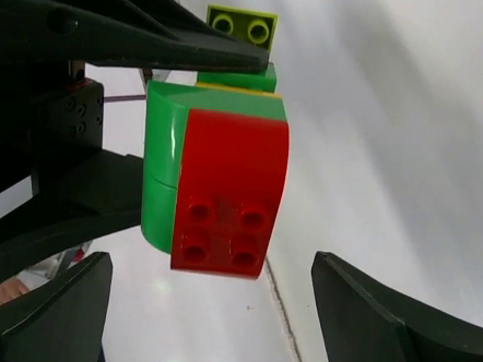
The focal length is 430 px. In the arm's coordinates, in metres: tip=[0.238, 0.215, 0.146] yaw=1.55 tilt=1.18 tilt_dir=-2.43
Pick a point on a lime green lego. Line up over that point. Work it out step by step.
Lime green lego: pixel (250, 26)
Spot straight below the gripper: (210, 263)
Gap right in the picture ≈ -0.027 m (measured parallel to the ground, though from here the point appears right of the landing spot)
Gap up in the picture ≈ 0.092 m
Picture right, in the arm's axes = (cos(yaw), sin(yaw)) = (cos(1.55), sin(1.55)) = (0.021, 1.000)
Picture up, in the arm's axes = (-sin(yaw), cos(yaw)) = (-1.000, 0.021)
Move = gap right · picture right + gap up · picture up = -0.027 · (0.021, 1.000) + 0.092 · (-1.000, 0.021) = (-0.093, -0.025) m
Goal = tip + move = (0.238, 0.215) + (-0.093, -0.025) = (0.145, 0.190) m
Distance to move = √((-0.093)² + (-0.025)²) = 0.096 m
Lined up before the move (within 0.02 m)? 0.096 ≥ 0.02, so no
